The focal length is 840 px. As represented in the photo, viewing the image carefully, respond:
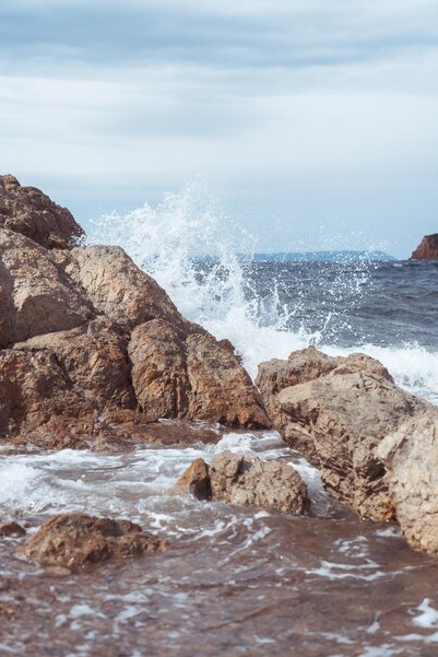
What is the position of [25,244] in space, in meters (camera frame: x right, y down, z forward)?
(-1.80, -0.78, 7.79)

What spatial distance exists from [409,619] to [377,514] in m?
1.51

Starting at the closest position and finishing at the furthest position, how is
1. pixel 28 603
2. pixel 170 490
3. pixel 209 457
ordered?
pixel 28 603
pixel 170 490
pixel 209 457

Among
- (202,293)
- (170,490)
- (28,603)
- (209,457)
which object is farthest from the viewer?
(202,293)

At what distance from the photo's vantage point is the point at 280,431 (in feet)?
20.9

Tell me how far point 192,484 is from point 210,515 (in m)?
0.37

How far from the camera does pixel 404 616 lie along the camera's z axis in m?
3.61

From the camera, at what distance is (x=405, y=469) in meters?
4.69

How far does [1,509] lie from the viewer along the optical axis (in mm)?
5012

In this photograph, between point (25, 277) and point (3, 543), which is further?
point (25, 277)

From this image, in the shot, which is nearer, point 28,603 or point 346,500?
point 28,603

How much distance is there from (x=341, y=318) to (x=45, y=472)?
14281 mm

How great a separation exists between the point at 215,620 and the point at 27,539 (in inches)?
54.5

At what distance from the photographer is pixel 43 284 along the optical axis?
742 centimetres

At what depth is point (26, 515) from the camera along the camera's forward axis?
4.94 metres

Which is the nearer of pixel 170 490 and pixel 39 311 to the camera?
pixel 170 490

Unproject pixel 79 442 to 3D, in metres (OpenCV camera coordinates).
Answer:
(-1.10, 0.90, 6.62)

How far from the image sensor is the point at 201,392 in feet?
24.3

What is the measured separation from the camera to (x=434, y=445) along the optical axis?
15.3ft

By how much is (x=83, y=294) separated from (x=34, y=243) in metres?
0.69

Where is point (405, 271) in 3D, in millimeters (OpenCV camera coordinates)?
(8643, -2628, 38788)

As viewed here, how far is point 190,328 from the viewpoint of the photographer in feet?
27.5

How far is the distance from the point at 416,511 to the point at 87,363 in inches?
137
